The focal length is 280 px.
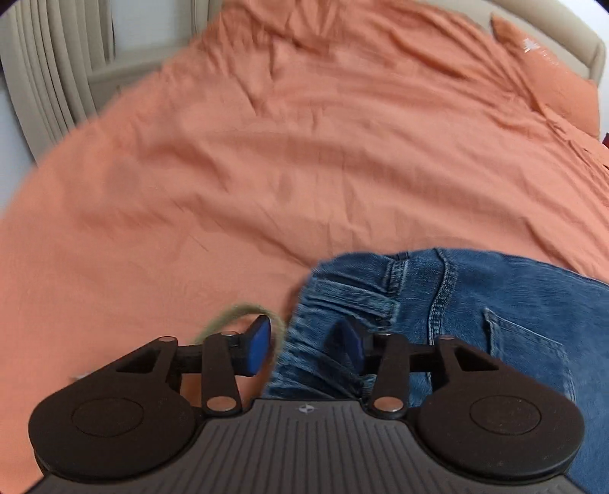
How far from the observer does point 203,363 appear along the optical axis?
8.0cm

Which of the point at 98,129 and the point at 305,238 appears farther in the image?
the point at 98,129

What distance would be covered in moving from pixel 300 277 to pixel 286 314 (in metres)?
0.03

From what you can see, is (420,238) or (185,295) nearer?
(185,295)

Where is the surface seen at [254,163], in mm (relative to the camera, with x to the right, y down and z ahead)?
(-48, -87, 259)

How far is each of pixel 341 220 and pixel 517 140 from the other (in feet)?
1.67

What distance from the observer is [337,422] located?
55 mm

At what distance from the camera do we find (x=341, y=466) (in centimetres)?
4.3

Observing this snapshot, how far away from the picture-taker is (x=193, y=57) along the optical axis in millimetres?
527

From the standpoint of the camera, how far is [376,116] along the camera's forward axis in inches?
14.59

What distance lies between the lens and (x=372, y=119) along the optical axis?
362 mm

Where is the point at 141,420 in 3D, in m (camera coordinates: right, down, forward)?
(-0.037, 0.038, 0.048)

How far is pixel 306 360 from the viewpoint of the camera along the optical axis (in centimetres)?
14.3

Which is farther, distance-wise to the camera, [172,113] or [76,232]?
[172,113]

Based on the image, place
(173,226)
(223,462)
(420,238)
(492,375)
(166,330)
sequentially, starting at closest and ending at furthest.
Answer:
1. (223,462)
2. (492,375)
3. (166,330)
4. (173,226)
5. (420,238)

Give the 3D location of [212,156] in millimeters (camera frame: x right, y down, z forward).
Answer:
(-91, -98, 259)

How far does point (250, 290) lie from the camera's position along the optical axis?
19.6 cm

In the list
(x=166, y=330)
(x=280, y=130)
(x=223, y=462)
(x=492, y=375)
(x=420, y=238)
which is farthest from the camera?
(x=280, y=130)

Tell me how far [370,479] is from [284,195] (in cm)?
22.6

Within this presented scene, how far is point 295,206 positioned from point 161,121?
0.23 metres

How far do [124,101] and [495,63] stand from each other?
3.201 feet

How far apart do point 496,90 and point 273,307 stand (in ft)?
2.85

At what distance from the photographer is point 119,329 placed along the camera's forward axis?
156 mm
